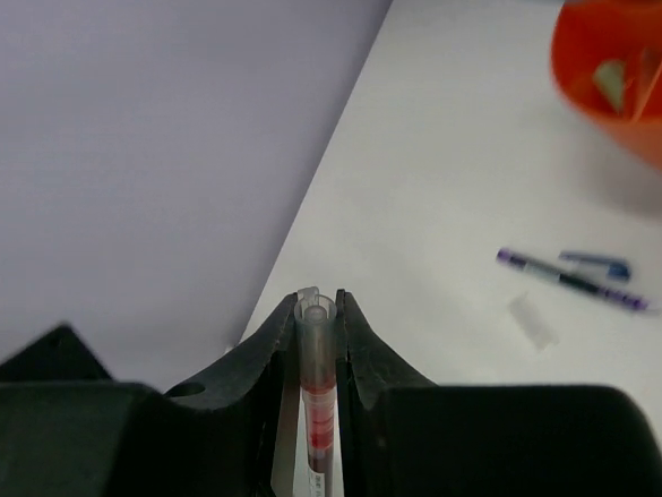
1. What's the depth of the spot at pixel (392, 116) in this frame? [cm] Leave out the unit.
56.9
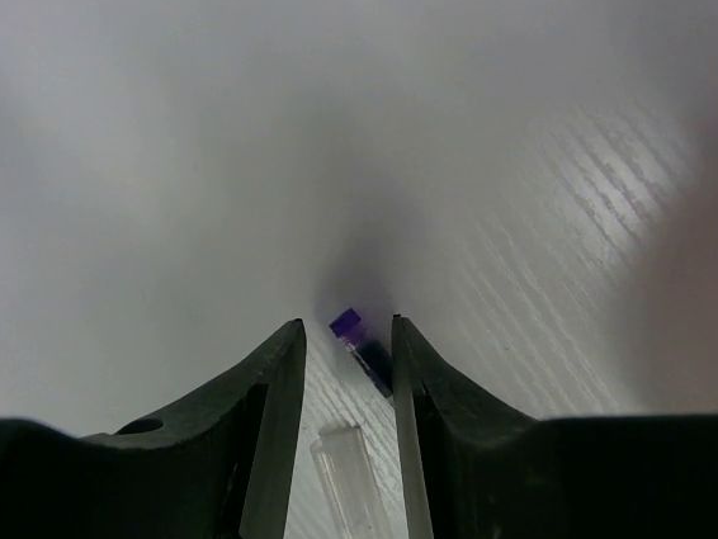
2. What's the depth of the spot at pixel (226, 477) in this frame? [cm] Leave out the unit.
6.8
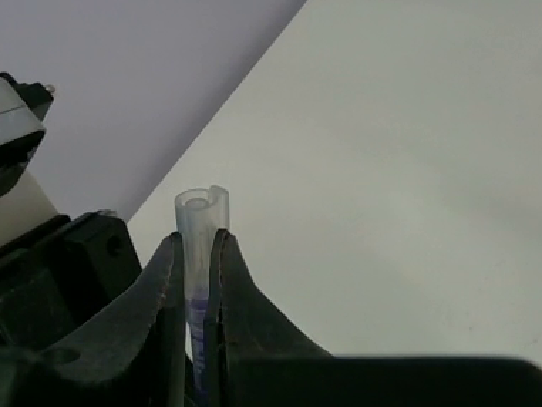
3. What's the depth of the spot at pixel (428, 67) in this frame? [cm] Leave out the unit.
52.2
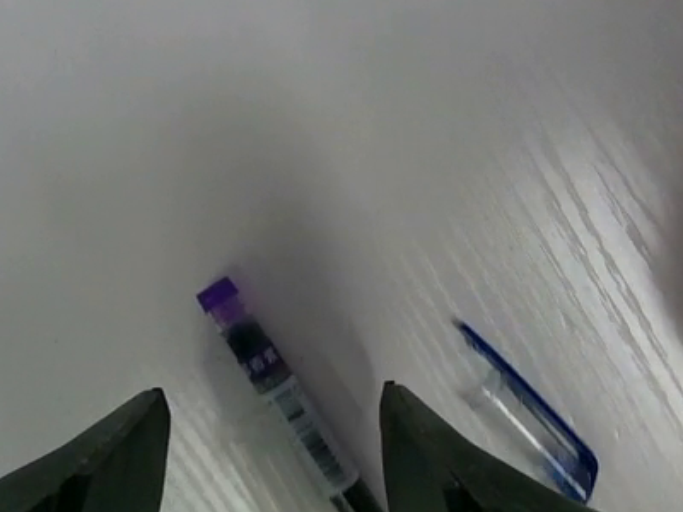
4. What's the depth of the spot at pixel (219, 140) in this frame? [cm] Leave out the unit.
16.1
